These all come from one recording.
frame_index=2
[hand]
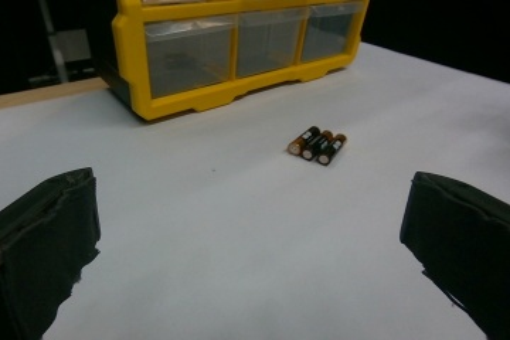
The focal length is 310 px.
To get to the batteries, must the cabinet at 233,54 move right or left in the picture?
right

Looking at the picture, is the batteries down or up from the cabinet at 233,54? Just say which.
down

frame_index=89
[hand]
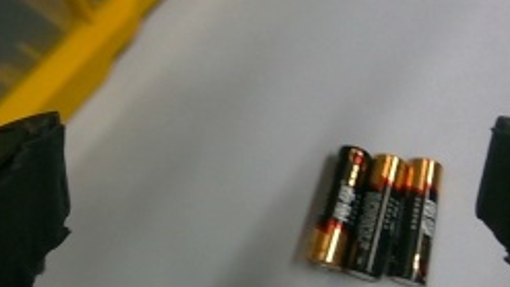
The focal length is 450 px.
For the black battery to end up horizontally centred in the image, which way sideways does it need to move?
left

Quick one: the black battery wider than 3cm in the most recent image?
nope

